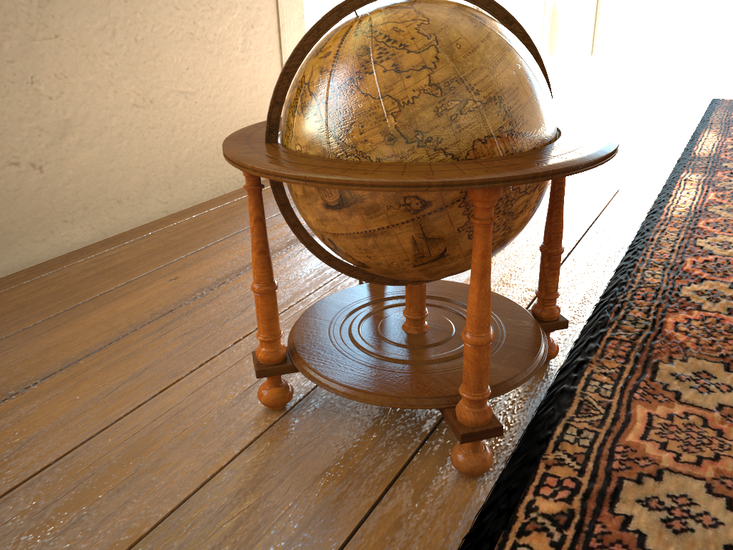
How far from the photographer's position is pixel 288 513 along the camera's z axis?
6.20 ft

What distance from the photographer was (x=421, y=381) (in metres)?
2.08

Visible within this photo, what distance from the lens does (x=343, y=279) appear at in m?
3.48

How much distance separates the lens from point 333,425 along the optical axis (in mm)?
2274

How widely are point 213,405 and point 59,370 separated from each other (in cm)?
77

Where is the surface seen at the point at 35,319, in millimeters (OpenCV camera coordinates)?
(-1635, 155, 3135)

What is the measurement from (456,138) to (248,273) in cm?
212

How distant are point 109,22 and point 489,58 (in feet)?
10.2

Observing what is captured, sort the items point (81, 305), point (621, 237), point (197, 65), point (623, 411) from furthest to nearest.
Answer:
point (197, 65) > point (621, 237) > point (81, 305) > point (623, 411)

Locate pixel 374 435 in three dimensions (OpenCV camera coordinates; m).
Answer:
(0.03, 0.51, 2.22)

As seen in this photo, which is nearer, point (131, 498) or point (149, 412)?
point (131, 498)

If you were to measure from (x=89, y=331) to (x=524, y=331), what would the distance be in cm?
200

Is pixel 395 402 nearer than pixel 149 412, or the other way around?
pixel 395 402

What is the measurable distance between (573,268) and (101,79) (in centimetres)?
308

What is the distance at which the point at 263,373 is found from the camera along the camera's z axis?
2.26m

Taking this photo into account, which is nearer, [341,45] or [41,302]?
[341,45]

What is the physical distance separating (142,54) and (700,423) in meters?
3.87

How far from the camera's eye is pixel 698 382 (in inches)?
95.2

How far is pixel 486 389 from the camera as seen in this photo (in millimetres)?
1882

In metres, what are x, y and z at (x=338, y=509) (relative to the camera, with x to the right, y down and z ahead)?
(-0.08, 0.66, 1.90)

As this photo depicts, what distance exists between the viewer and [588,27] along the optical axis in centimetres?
1516

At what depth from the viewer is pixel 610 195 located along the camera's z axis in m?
4.79

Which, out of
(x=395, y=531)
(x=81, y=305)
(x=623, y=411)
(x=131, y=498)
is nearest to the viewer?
(x=395, y=531)
